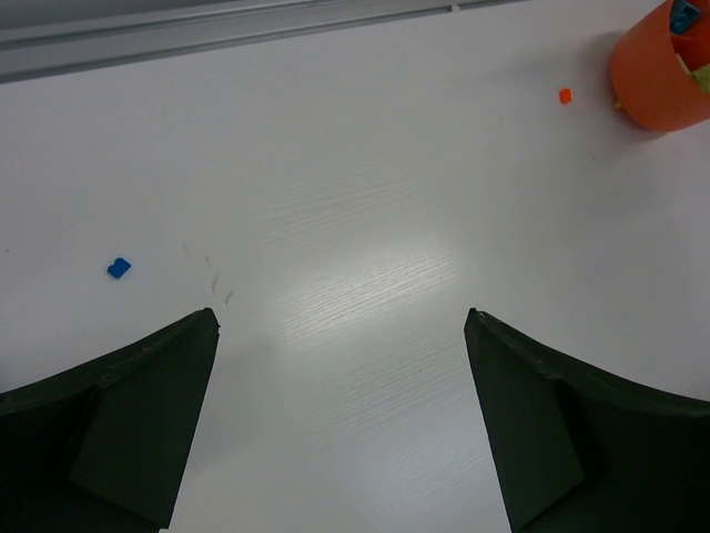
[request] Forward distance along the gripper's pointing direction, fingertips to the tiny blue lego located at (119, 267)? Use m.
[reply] Around 0.150 m to go.
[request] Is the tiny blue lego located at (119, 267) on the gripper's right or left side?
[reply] Left for the tiny blue lego located at (119, 267).
